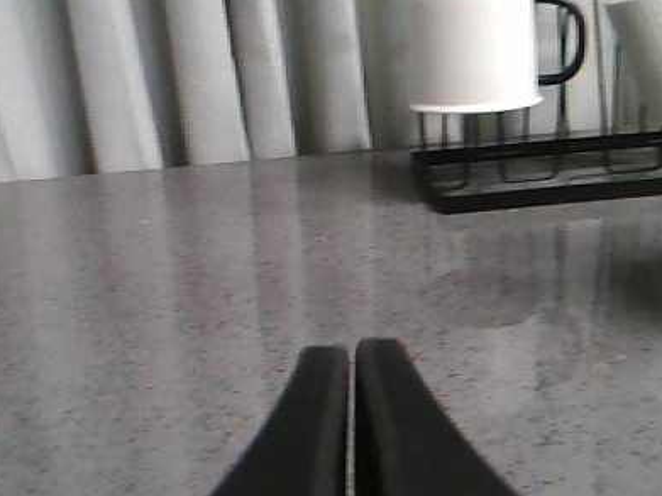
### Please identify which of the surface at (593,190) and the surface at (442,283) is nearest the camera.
The surface at (442,283) is closer to the camera.

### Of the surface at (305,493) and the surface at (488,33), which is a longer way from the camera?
I'd go with the surface at (488,33).

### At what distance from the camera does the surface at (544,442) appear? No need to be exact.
Estimated at 341 mm.

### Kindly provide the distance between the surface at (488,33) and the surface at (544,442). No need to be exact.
My estimate is 297 mm.

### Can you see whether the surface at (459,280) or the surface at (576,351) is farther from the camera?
The surface at (459,280) is farther.

